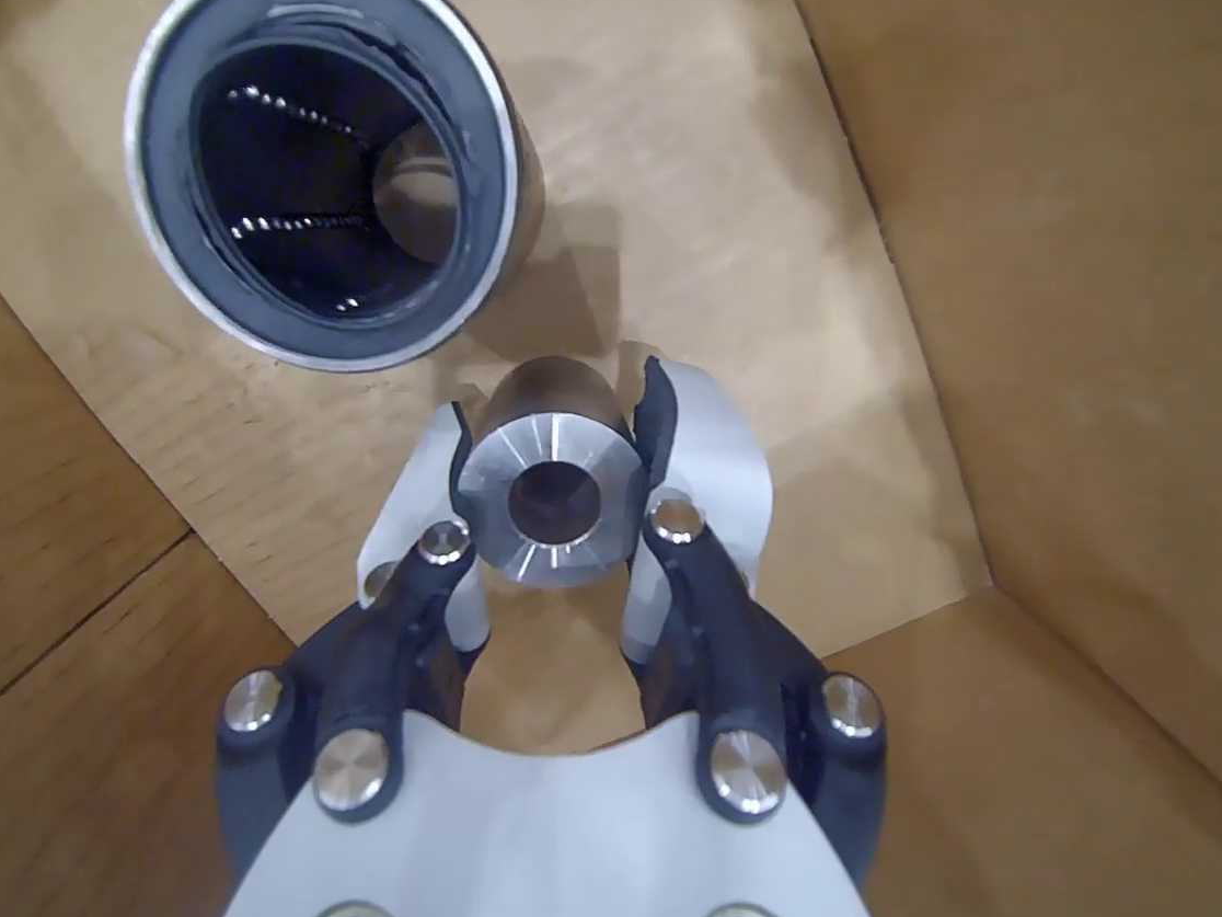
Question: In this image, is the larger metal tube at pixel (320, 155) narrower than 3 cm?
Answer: No.

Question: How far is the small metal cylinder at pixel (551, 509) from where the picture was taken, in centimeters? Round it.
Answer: 10

